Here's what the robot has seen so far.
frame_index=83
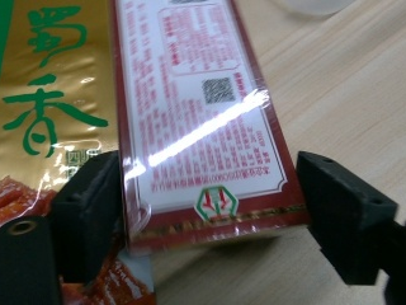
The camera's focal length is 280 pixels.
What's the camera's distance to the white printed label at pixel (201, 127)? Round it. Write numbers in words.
Ten centimetres
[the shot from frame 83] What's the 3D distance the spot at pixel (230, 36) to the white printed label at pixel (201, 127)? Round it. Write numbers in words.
Five centimetres
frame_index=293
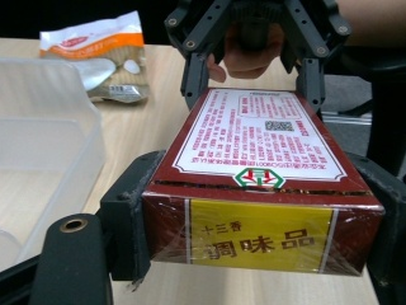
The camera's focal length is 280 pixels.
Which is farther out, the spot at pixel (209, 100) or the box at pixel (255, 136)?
The spot at pixel (209, 100)
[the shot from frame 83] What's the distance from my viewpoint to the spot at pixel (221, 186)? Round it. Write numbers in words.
Ten centimetres
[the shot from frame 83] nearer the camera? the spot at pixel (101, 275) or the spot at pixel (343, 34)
The spot at pixel (101, 275)
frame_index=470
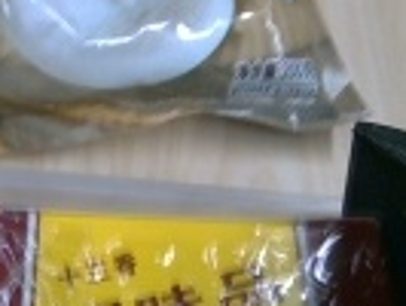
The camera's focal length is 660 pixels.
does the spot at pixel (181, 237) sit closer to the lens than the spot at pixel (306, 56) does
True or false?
True
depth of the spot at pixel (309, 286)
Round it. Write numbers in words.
Nine centimetres
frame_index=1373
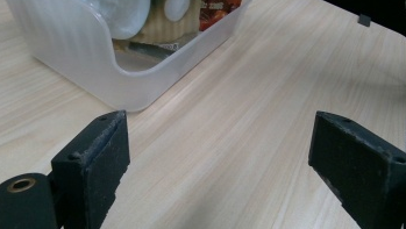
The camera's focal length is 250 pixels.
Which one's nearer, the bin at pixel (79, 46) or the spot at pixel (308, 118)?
The bin at pixel (79, 46)
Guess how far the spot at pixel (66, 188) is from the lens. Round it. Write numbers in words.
Six centimetres
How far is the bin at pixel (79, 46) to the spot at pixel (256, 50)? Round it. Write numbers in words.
Twenty-two centimetres
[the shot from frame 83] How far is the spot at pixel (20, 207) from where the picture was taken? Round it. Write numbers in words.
Ten centimetres
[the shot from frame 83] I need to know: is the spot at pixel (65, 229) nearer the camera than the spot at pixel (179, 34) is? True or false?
True
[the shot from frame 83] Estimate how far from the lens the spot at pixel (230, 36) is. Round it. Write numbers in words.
Twelve centimetres
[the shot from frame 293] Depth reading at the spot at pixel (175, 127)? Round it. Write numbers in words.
Thirty-two centimetres
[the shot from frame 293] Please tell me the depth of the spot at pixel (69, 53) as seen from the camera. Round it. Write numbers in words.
Forty-two centimetres
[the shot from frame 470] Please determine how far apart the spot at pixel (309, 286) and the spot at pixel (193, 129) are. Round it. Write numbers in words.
Sixteen centimetres
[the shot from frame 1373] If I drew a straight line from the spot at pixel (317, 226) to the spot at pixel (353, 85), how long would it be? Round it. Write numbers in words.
Twenty-one centimetres
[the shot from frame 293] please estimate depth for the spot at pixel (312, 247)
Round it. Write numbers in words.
Seven centimetres
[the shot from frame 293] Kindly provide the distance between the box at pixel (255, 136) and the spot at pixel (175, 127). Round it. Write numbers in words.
Twenty-three centimetres
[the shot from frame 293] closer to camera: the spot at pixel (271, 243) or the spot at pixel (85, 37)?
The spot at pixel (271, 243)
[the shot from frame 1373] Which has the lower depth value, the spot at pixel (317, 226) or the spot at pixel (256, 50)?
The spot at pixel (317, 226)
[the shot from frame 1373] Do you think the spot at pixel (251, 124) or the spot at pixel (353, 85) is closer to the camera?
The spot at pixel (251, 124)
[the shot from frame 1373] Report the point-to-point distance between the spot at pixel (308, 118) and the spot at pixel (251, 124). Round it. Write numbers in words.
Seven centimetres
